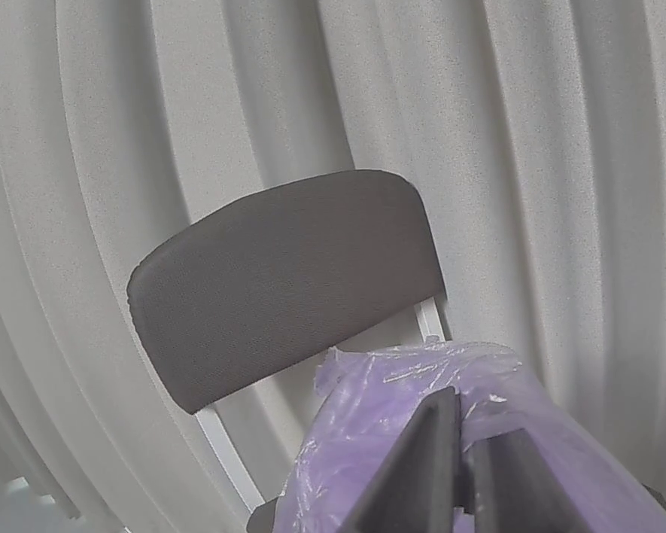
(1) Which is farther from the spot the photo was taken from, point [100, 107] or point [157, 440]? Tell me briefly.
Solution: Looks like point [157, 440].
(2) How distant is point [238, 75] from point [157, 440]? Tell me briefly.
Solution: I'd say 652 mm.
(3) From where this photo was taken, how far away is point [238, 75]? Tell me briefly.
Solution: Its depth is about 467 mm.
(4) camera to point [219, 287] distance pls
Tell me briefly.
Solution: Maybe 460 mm.
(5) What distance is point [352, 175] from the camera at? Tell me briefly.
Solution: Estimated at 516 mm.
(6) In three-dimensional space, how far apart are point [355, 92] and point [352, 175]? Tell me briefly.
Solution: 120 mm
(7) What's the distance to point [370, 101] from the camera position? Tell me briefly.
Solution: Approximately 504 mm.
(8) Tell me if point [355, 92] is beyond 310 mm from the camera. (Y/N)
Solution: Y
